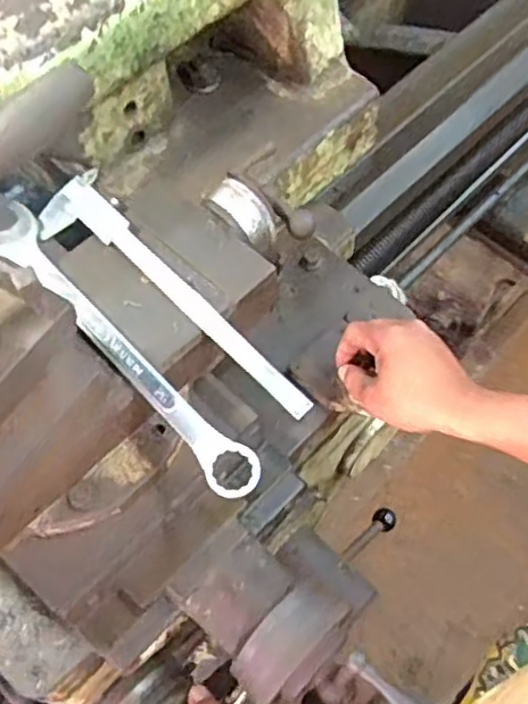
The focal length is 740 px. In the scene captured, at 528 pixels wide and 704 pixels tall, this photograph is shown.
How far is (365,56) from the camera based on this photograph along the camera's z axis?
1.108 m

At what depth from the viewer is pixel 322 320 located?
70.5 cm

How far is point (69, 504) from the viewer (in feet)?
1.836

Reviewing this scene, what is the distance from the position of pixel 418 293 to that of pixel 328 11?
935 mm

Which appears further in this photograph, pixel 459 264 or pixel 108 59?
pixel 459 264

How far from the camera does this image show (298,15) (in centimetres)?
76.2

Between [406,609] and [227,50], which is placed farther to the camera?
[406,609]

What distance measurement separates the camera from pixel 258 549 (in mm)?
600

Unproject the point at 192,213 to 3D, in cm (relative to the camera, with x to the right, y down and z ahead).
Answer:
(-5.9, -11.5, 62.9)

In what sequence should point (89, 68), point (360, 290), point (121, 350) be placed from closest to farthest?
1. point (121, 350)
2. point (89, 68)
3. point (360, 290)

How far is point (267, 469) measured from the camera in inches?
25.35

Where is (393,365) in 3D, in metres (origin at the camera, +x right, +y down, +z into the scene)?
(0.103, 0.011, 0.580)

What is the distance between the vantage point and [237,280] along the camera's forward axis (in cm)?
59.7

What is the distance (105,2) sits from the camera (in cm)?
61.6

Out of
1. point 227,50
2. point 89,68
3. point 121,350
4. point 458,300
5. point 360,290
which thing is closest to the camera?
point 121,350

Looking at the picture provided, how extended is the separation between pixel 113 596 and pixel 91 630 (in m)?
0.030

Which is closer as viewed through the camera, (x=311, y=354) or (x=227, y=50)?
(x=311, y=354)

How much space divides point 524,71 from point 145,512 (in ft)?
2.672

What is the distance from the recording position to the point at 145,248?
1.998 feet

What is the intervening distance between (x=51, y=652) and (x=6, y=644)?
0.120 ft

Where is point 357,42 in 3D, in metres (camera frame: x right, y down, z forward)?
(0.139, -0.451, 1.111)

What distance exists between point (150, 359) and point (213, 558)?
16.8 centimetres

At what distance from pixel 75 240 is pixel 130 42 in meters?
0.178
